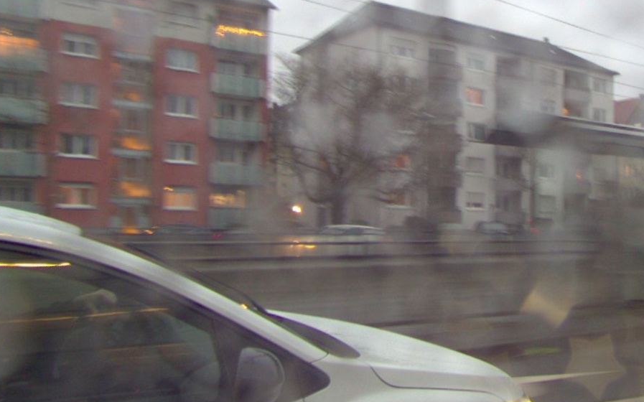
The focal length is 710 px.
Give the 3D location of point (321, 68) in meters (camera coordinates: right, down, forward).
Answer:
(0.00, -8.49, 47.50)

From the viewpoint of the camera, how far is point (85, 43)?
134ft

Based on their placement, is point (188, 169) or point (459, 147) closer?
point (188, 169)

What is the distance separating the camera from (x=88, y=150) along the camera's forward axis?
40.3 meters

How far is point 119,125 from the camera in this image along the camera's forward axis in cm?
4141

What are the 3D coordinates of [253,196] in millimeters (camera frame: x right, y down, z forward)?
(-4197, -315, 45546)

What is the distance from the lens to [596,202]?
30.1ft

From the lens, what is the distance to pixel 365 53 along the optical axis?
5072 centimetres

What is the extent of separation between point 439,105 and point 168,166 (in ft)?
116

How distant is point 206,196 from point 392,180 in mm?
11994

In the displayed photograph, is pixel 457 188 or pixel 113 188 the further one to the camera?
pixel 457 188

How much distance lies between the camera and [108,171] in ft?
135

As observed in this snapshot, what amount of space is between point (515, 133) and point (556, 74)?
53.1 m

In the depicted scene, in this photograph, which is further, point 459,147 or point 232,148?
point 459,147

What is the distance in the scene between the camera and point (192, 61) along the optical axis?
4330cm

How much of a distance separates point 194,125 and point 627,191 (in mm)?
35235

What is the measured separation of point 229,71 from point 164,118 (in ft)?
18.4

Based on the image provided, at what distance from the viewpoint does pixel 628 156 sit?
969cm

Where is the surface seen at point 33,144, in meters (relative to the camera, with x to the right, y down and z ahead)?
(-14.84, -2.83, 38.94)

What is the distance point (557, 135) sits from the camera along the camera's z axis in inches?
430

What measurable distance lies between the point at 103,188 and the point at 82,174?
49.5 inches

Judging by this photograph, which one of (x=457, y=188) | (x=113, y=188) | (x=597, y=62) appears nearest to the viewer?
(x=113, y=188)

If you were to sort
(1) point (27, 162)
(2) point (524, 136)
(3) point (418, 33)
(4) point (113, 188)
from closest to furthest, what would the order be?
(3) point (418, 33) → (2) point (524, 136) → (1) point (27, 162) → (4) point (113, 188)
